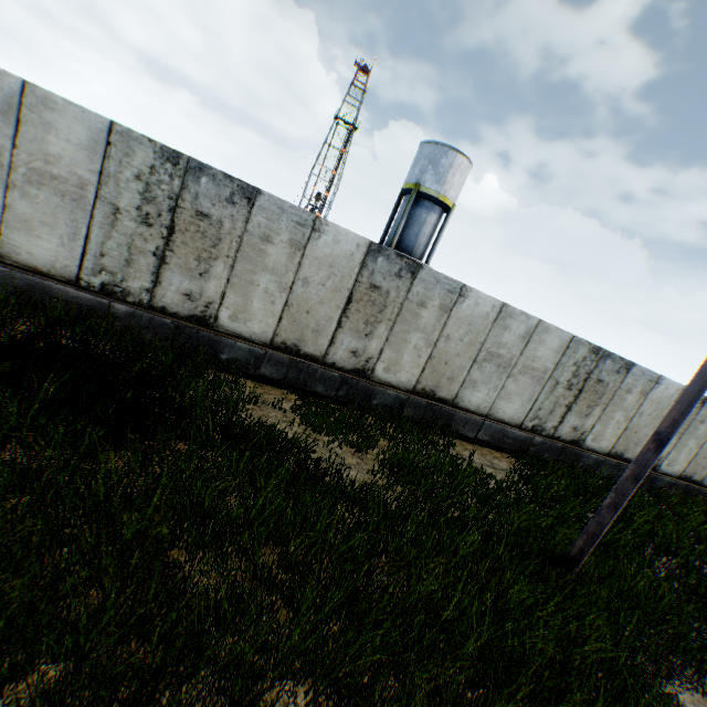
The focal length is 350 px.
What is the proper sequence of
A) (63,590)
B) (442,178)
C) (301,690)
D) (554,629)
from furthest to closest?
(442,178)
(554,629)
(301,690)
(63,590)

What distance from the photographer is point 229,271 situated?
23.2 feet

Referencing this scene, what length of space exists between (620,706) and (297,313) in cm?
717

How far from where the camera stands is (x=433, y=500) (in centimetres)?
576

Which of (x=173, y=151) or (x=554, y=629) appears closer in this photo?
(x=554, y=629)

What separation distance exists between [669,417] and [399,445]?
4.48m

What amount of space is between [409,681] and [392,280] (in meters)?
6.56

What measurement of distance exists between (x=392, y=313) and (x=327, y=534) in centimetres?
511

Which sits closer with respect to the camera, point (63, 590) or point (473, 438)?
point (63, 590)

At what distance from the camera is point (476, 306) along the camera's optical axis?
850cm

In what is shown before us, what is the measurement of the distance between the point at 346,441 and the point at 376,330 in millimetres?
2683

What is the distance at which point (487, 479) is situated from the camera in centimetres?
809

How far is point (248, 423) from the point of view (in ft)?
19.9

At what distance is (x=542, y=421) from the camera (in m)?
10.2

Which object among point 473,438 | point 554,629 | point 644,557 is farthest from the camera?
point 473,438

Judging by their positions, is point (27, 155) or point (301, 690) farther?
point (27, 155)

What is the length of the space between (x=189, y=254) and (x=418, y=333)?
203 inches

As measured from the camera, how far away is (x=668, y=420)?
15.9 feet

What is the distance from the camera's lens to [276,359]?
784 cm

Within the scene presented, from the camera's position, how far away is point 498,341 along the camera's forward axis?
8.96 meters

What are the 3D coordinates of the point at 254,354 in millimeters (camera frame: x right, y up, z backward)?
(-2152, -12, -7695)

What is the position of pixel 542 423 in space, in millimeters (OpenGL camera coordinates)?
(5472, -2026, -10211)

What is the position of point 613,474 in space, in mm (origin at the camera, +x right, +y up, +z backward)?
(8509, -3957, -11562)
